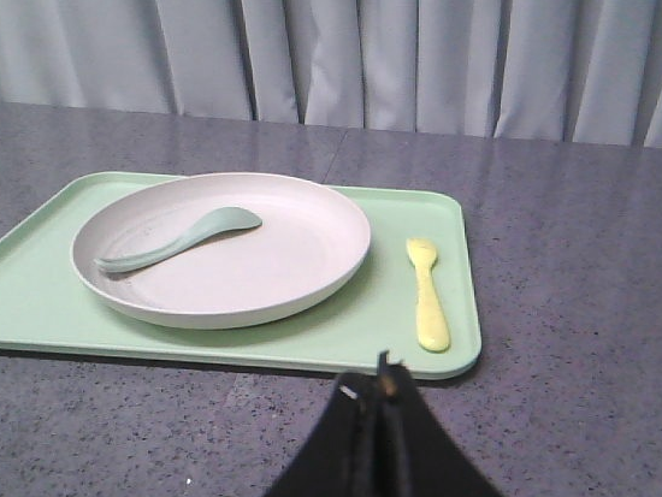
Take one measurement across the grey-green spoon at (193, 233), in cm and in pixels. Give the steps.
Physical size: about 13.7 cm
Edges: (100, 268), (252, 212)
Apparent size = sqrt((252 - 100)^2 + (268 - 212)^2) = 162 px
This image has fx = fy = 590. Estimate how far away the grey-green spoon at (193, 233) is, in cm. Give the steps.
Distance from the camera = focal length * physical size / apparent size = 590 * 13.7 / 162 = 49.9 cm
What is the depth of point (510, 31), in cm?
73.6
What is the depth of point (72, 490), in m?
0.30
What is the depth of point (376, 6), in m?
0.74
